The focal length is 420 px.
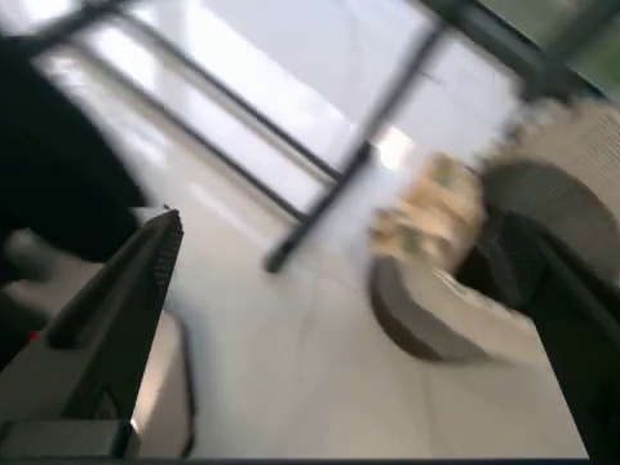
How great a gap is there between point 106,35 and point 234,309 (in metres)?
0.75

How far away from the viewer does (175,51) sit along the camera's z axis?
1054 millimetres

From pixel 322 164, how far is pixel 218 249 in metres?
0.34

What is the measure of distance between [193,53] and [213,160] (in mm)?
323

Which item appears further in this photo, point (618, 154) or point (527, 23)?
point (527, 23)

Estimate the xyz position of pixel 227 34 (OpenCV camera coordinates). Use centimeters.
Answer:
(-22.1, -53.7, 112.3)

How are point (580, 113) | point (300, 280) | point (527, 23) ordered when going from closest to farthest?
1. point (580, 113)
2. point (300, 280)
3. point (527, 23)

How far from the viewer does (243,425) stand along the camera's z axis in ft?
2.60

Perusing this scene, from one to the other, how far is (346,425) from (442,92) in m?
0.96

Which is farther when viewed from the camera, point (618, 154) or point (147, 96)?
point (147, 96)

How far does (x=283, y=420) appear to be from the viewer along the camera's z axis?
809 millimetres

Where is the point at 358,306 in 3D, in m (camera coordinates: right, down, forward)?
(0.108, 0.165, 0.925)

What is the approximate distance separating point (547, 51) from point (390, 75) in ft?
1.50

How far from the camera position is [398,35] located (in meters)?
1.28

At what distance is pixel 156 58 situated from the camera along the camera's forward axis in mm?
1032

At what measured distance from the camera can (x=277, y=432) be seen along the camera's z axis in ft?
2.62

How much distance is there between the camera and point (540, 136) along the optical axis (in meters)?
0.72

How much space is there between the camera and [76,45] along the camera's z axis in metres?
0.98

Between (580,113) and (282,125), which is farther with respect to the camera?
(282,125)

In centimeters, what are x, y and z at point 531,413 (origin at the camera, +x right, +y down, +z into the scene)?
(49.7, 40.7, 92.6)

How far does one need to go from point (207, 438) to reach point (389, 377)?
383 millimetres

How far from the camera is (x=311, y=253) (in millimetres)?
952

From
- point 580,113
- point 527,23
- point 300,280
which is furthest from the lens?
point 527,23
